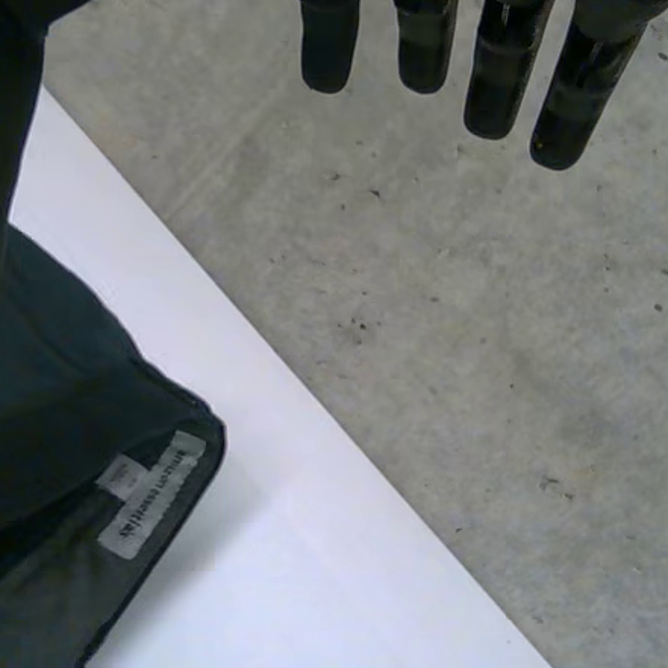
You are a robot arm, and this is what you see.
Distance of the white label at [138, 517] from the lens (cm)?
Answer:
Roughly 26.3cm.
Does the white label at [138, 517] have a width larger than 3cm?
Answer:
nope
